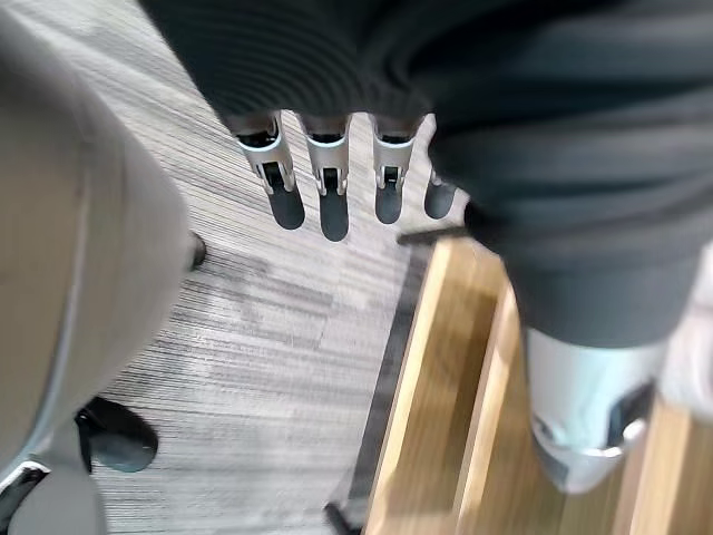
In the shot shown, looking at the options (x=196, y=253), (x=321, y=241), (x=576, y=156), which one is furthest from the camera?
(x=321, y=241)

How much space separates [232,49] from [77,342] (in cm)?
15.8

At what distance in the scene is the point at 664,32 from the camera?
0.124ft

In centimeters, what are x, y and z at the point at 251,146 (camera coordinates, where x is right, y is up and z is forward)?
(-4.0, 4.5, 11.9)

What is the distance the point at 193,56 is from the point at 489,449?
0.462 metres

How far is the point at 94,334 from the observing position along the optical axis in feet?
0.543

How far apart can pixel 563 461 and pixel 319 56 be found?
100mm

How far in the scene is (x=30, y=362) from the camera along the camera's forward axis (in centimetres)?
13.0

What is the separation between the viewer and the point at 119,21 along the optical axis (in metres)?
0.451

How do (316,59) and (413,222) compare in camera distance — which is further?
(413,222)

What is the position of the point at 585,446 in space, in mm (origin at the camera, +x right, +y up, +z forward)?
(46, -36, 71)

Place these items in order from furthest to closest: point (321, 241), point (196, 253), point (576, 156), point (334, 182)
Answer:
point (321, 241), point (196, 253), point (334, 182), point (576, 156)

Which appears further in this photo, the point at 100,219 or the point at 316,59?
the point at 100,219

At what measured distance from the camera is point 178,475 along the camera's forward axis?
507 millimetres

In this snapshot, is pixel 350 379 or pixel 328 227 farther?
pixel 350 379

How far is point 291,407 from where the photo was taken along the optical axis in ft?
1.911

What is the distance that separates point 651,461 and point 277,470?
20.52 inches

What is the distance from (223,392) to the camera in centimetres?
53.2

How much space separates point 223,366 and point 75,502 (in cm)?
26.4

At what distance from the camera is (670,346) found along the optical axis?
0.898 feet

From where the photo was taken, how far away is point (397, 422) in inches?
22.35

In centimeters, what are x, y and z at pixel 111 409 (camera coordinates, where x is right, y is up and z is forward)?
(-34.6, -18.2, 45.8)
